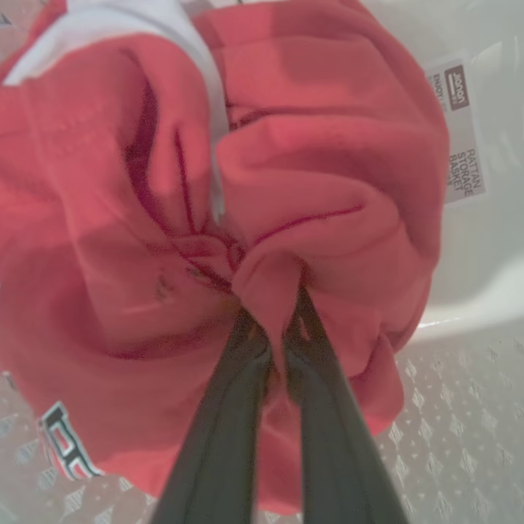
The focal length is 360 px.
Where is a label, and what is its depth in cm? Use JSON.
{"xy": [463, 138], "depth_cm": 15.5}
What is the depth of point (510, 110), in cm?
14.9
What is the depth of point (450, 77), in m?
0.148
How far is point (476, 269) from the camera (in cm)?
17.4
